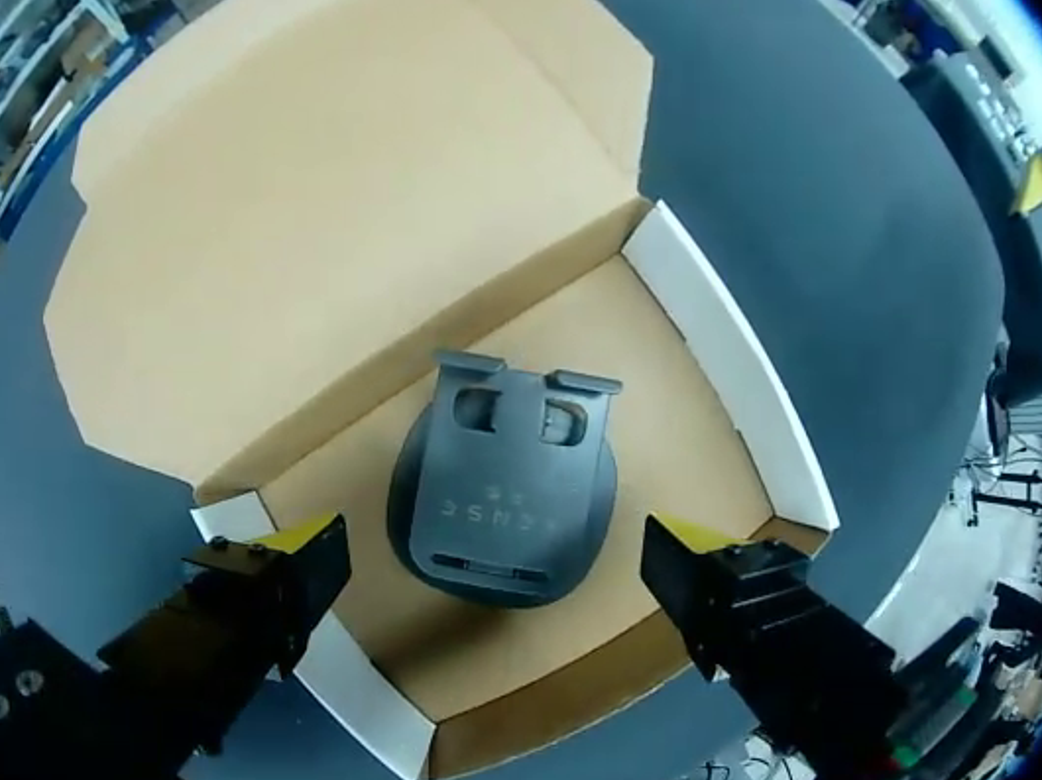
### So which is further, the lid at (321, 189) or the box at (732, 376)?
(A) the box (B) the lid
(A) the box

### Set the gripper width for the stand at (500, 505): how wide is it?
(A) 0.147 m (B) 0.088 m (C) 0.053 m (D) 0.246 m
(B) 0.088 m

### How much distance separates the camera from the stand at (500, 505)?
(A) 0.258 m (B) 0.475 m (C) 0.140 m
(C) 0.140 m

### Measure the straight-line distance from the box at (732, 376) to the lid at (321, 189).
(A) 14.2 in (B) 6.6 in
(B) 6.6 in

